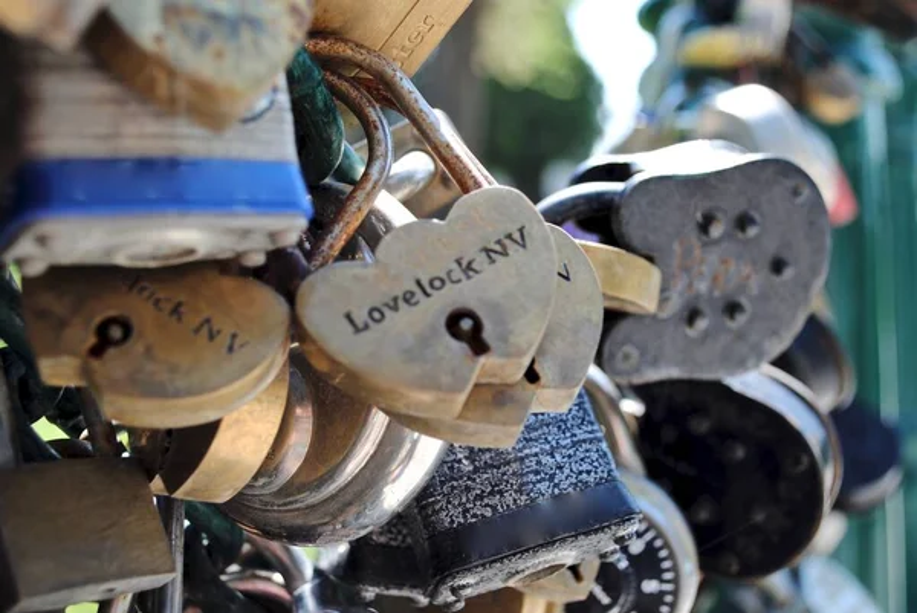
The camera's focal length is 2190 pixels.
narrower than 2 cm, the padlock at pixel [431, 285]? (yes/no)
No.
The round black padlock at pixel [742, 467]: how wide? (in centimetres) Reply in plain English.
Somewhere near 4.8 cm.
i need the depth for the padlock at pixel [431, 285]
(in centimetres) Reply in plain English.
Around 31.7 cm.
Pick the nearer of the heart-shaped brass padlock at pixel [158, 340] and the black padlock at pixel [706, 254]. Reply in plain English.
The heart-shaped brass padlock, by the look of it.
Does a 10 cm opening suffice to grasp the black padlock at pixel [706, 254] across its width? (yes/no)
Yes.
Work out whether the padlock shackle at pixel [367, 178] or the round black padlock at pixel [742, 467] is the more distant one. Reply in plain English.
The round black padlock is more distant.
